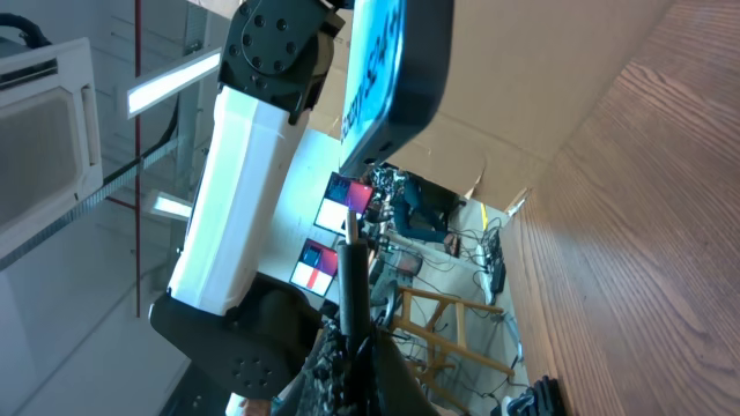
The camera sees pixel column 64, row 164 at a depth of 230.6 centimetres.
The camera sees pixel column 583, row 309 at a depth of 51.7 centimetres.
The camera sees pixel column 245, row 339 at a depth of 30.1 centimetres.
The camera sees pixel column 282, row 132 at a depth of 25.6 centimetres.
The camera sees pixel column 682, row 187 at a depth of 44.0 centimetres.
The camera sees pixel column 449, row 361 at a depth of 294.7 centimetres.
